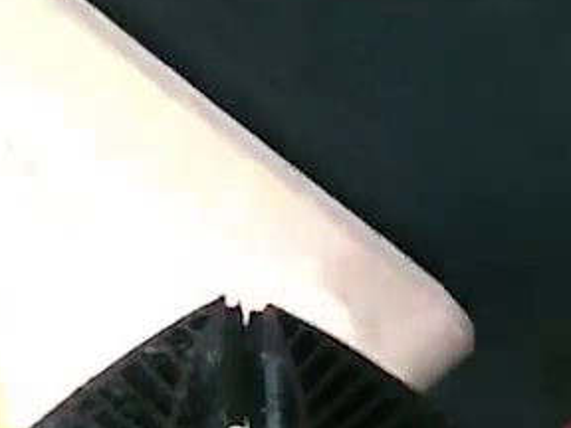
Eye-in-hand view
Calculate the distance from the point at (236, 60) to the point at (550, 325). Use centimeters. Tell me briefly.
That's roughly 7.1 cm.
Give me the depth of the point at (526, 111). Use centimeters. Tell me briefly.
Maybe 14.0 cm.
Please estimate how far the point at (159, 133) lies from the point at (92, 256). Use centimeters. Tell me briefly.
Straight line: 2.5 cm.
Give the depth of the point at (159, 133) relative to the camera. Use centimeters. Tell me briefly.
Approximately 14.1 cm.
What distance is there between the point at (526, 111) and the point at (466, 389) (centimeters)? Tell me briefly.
Approximately 5.3 cm.
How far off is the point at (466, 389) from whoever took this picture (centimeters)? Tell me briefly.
It's roughly 16.2 cm from the lens.
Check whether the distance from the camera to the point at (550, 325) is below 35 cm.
Yes.
